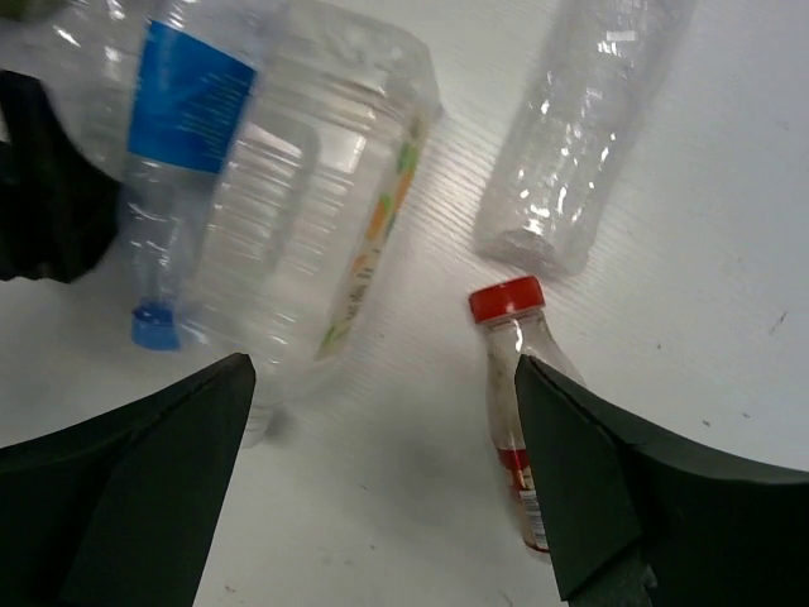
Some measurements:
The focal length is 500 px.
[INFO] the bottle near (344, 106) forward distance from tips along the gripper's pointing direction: 0.137 metres
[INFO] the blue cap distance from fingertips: 0.213 metres
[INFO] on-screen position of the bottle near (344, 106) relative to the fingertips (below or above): above
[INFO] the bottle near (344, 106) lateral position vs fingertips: left: 0.023 metres
